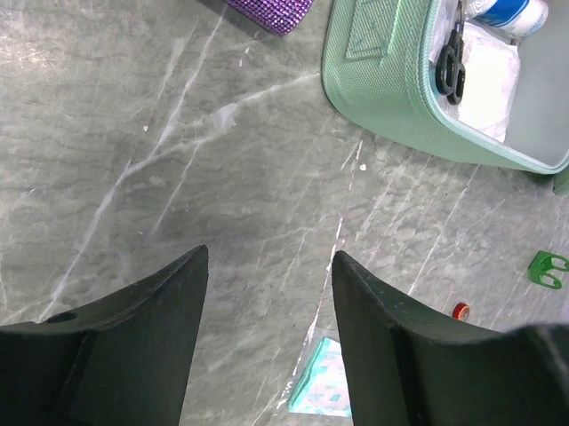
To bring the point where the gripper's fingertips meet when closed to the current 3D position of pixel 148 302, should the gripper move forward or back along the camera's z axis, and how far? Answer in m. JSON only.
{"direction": "back", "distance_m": 0.062}

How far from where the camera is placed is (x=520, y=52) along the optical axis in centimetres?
32.8

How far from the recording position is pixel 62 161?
6.60 inches

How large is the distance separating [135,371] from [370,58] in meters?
0.189

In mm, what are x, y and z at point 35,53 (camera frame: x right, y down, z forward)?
(-110, -72, 153)

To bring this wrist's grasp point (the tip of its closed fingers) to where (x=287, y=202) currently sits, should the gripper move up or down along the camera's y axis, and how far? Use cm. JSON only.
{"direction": "up", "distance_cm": 2.6}

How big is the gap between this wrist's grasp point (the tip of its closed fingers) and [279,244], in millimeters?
101

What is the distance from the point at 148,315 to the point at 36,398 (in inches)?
1.29

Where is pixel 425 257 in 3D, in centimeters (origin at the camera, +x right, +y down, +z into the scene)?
(14.4, 4.3, 35.2)

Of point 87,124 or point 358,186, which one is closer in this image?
point 87,124

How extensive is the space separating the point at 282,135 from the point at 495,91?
20.6 centimetres

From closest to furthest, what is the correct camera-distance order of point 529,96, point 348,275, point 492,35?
point 348,275
point 492,35
point 529,96

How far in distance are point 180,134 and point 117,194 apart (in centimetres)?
4.7

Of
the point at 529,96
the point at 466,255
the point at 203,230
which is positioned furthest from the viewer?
the point at 466,255

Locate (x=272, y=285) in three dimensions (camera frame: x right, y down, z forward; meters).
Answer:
(-0.008, 0.051, 0.255)

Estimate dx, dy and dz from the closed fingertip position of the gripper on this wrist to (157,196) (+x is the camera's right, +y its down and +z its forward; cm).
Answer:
(-6.5, -2.8, 4.7)

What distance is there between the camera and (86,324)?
0.070 meters

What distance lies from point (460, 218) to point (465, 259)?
0.056 meters

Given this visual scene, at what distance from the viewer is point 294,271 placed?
0.263 metres

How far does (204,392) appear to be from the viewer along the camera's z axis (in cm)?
24.5

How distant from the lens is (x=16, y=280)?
169 millimetres

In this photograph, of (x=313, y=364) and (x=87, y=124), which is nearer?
(x=87, y=124)

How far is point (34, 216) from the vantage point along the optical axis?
167 millimetres

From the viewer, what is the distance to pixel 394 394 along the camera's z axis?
0.068m

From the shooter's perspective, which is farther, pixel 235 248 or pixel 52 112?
pixel 235 248

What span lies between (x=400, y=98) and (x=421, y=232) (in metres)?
0.184

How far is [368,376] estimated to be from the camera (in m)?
0.087
